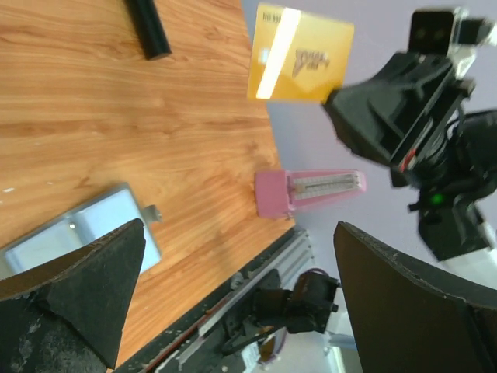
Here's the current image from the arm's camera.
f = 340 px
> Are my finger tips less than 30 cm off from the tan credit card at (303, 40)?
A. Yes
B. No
A. Yes
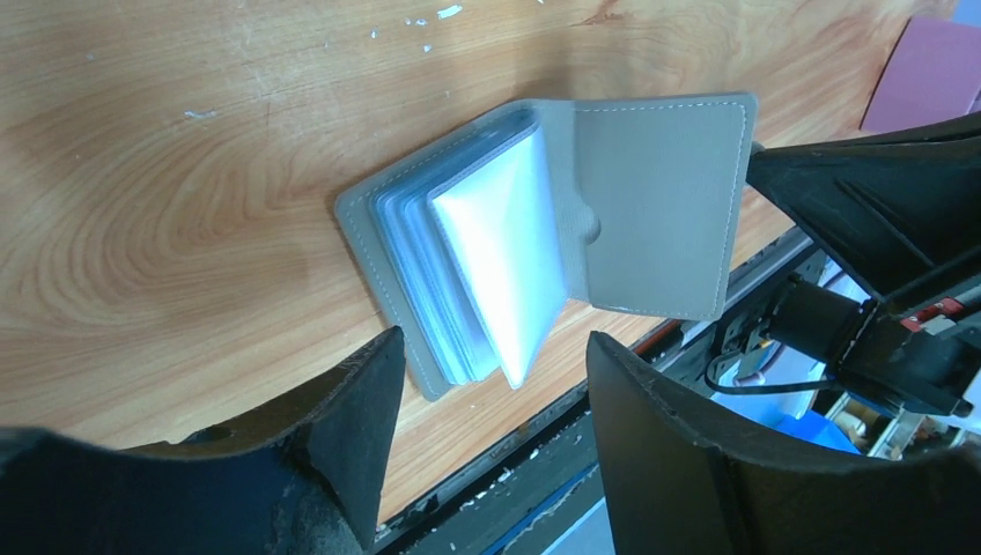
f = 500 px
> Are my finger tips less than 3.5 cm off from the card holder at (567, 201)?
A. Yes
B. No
B. No
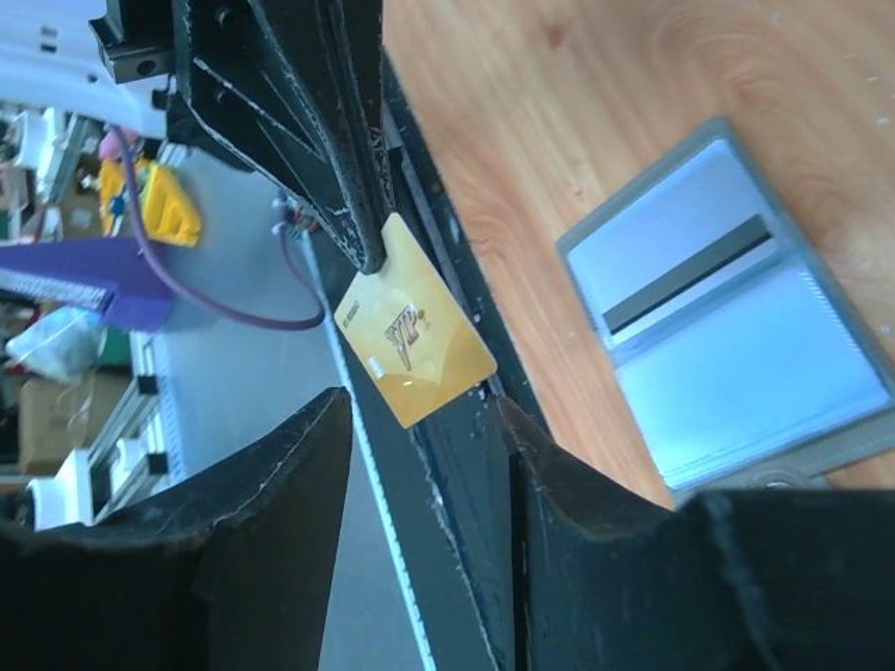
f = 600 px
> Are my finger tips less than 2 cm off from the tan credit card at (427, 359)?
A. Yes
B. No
B. No
